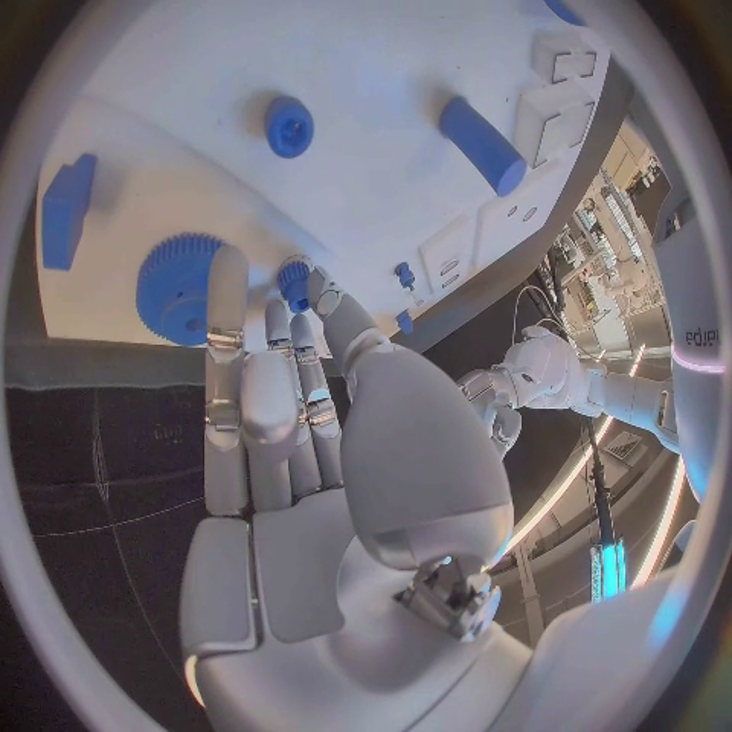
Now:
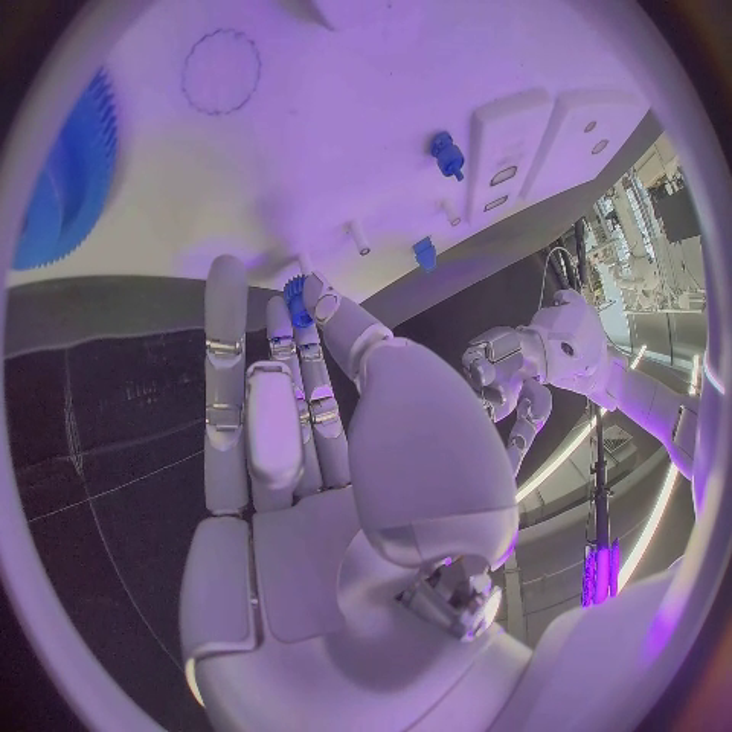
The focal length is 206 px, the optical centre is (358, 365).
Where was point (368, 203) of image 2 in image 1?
[361, 305]
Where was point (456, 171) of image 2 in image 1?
[409, 285]
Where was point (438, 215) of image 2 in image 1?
[408, 298]
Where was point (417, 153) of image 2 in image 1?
[387, 277]
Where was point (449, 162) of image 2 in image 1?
[405, 281]
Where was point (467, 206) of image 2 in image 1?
[429, 287]
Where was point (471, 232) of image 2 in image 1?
[439, 299]
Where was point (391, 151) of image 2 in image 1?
[372, 281]
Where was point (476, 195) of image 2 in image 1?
[433, 283]
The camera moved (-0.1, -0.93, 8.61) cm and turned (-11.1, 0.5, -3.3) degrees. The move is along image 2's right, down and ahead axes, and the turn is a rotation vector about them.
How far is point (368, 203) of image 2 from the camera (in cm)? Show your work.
Match in image 1: (361, 305)
Lens distortion: too large to triangulate
Depth ≈ 11.4 cm
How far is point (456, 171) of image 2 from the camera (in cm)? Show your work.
Match in image 1: (409, 285)
Lens distortion: too large to triangulate
Depth ≈ 8.2 cm
